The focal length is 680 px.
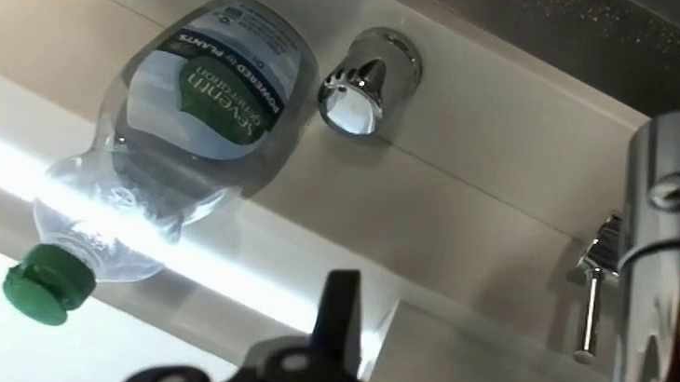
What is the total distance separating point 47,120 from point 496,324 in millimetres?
289

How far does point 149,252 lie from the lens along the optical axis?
328 mm

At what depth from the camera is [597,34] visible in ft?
1.681

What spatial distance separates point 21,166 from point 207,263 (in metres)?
0.129

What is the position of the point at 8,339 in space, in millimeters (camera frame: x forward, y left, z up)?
(424, 194, -89)

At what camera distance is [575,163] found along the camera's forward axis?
42.5cm

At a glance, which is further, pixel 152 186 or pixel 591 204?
pixel 591 204

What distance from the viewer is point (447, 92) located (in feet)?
1.401

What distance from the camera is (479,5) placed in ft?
1.649

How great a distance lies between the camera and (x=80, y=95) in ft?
1.372

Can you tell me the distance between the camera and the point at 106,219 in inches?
12.47

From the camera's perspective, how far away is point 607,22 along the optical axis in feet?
1.695

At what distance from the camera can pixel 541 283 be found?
1.401 feet

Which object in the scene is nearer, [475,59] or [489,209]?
[475,59]

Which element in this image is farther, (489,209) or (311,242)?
(489,209)

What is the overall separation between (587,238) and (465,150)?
106 mm

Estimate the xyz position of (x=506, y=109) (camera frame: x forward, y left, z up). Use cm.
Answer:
(42.0, -10.4, 5.1)

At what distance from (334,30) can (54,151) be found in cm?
18.6

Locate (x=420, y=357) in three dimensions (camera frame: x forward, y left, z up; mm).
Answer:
(394, -47, -98)

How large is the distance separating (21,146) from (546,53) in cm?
36.0

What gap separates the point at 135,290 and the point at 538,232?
10.45 inches

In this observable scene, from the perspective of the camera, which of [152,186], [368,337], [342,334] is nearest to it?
[342,334]

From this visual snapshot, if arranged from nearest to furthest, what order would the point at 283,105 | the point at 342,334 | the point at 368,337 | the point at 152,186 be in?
the point at 342,334 → the point at 152,186 → the point at 283,105 → the point at 368,337
